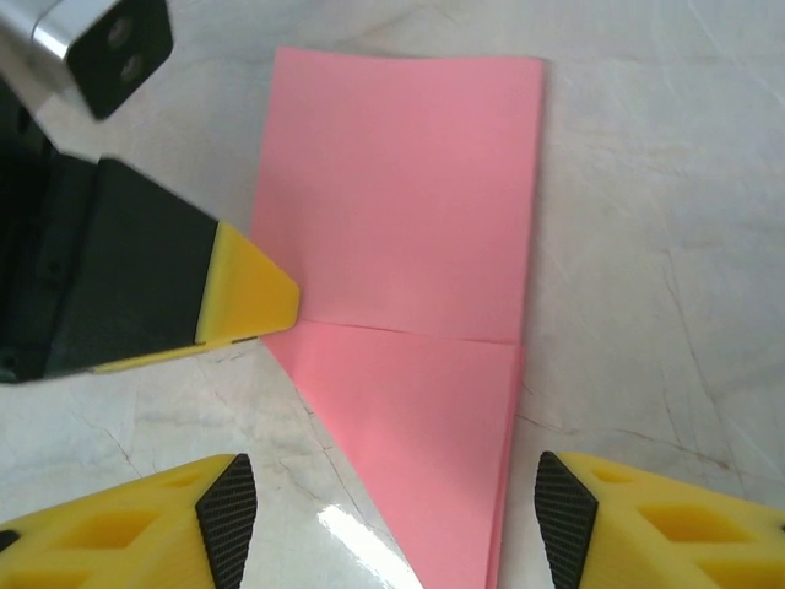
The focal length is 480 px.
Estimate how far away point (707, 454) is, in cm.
12.2
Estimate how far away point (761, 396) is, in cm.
11.9
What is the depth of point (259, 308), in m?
0.148
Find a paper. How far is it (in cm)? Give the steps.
Location: (396, 174)
Endpoints: (372, 497), (404, 60)
Apparent size = sqrt((404 - 372)^2 + (497 - 60)^2) = 438 px
Real size: about 16.8 cm
Depth = focal length * real size / apparent size = 480 * 16.8 / 438 = 18.4 cm
